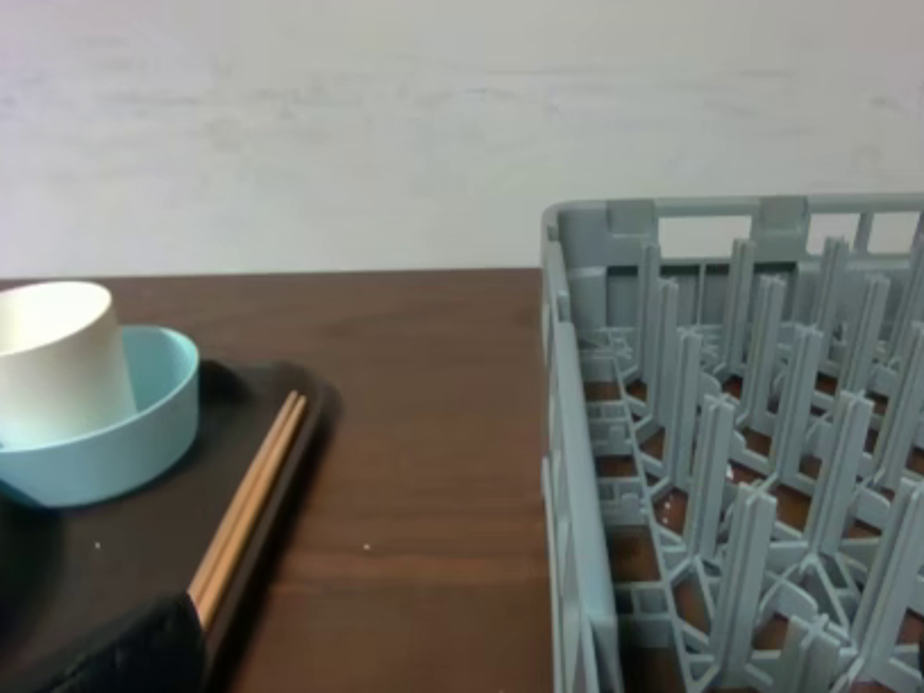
Question: Measured horizontally, which side edge of the photo is a shorter distance from the white cup: left or right? Return JSON.
Answer: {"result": "left"}

Question: From the camera's view, which way would the white cup have to be slid to move it away from the gripper, right or left? Return JSON.
Answer: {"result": "left"}

Question: Which side edge, left or right, would the bowl at pixel (82, 469) leave the frame through if it took the longest horizontal path out? Return JSON.
Answer: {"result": "right"}

Question: If the robot was trying to centre the bowl at pixel (82, 469), did its aim overshoot to the right? Return JSON.
Answer: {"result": "yes"}

